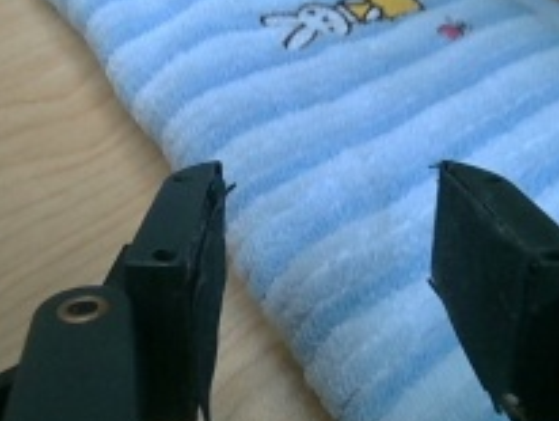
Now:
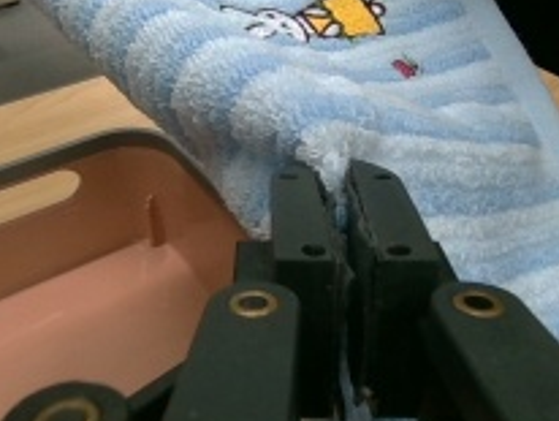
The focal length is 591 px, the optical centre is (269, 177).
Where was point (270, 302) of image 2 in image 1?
on the gripper
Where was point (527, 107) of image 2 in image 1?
moved
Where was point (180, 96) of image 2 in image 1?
moved
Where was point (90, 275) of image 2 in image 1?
out of view
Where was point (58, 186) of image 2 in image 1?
out of view
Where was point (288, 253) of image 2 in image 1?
on the gripper
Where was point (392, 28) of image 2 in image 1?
moved
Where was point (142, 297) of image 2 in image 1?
out of view
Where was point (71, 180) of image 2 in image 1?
out of view
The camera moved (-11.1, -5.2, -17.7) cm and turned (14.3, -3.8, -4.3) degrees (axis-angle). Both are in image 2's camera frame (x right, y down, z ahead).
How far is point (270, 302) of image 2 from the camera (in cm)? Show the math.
In image 1: it moves with the camera, so can't triangulate
Estimated depth ≈ 7.1 cm
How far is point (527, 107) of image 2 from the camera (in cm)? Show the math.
In image 1: it moved, so can't triangulate
Estimated depth ≈ 17.7 cm
